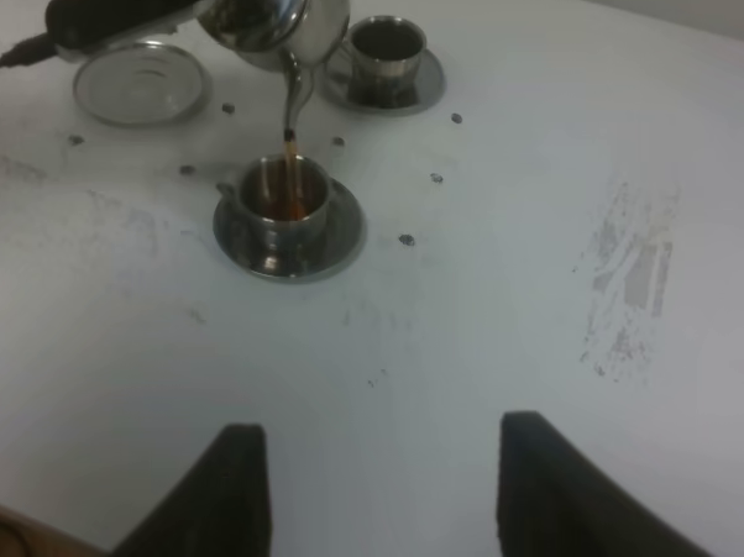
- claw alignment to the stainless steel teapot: 0.037 metres left, 0.051 metres up
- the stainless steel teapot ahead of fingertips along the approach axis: 0.282 metres
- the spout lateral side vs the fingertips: left
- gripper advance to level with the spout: 0.313 metres
